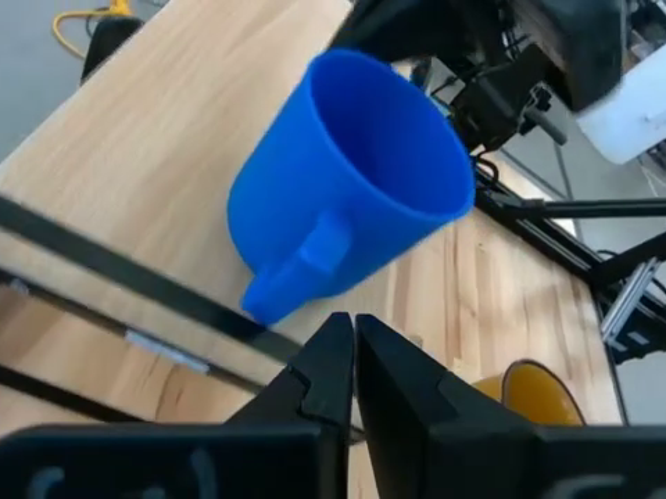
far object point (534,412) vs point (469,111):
Point (469,111)
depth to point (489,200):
77.9 centimeters
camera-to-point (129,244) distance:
20.3 centimeters
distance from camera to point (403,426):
6.7 centimeters
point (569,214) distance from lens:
74.9 centimeters
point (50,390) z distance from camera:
28.2 centimeters
